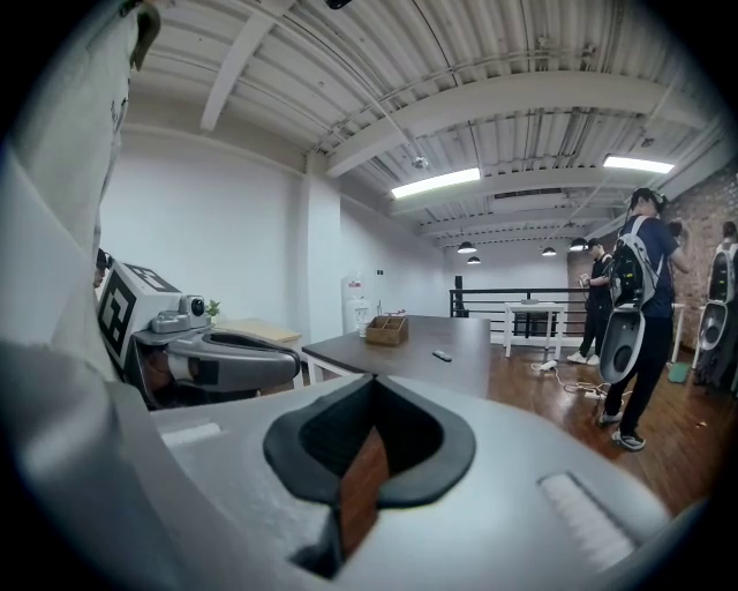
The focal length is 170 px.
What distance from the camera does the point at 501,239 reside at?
4.48m

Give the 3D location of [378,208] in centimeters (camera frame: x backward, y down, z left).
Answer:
(-323.9, -162.2, -12.6)

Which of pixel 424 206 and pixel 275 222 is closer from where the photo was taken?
pixel 275 222

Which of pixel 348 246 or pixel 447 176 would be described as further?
pixel 348 246

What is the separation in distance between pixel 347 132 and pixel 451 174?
4.434 ft

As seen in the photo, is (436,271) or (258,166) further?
(436,271)

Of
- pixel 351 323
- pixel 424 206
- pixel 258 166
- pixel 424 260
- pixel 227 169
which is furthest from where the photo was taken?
pixel 424 260

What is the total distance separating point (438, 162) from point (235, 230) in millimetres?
2843

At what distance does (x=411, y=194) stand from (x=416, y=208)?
316mm

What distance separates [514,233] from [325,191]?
209.49 inches

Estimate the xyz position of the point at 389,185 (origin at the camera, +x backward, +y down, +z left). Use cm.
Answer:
(-290.3, -193.4, -30.7)

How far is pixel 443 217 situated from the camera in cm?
435.8

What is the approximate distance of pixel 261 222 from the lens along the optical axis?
166.0 cm

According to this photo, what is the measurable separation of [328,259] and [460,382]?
1.99 m

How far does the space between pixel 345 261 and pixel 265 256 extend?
1.20 m

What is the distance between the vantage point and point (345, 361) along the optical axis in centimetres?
64.9

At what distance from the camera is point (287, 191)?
187.0 centimetres

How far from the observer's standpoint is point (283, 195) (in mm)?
1830

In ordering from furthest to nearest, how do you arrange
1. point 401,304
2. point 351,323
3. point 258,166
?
point 401,304, point 351,323, point 258,166

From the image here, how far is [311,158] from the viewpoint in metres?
1.89

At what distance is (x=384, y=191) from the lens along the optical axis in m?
3.09

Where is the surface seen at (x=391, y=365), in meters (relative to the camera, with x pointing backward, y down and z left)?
(-0.607, 0.274, -0.070)

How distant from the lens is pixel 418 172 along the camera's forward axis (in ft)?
8.22
